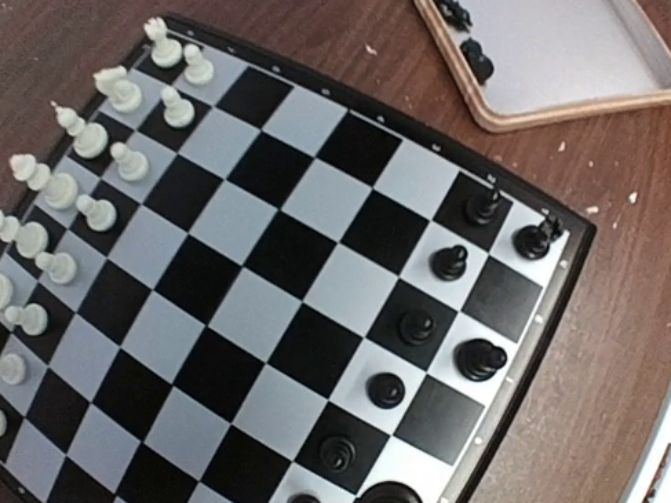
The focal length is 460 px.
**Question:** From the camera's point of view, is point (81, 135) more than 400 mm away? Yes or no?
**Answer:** no

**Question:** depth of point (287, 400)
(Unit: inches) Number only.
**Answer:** 8

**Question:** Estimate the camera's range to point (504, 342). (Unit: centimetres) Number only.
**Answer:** 20

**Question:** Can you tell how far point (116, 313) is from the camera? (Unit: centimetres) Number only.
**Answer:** 20

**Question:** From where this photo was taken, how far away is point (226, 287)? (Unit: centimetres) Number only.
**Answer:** 21

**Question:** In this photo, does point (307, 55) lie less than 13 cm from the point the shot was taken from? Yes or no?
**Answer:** no

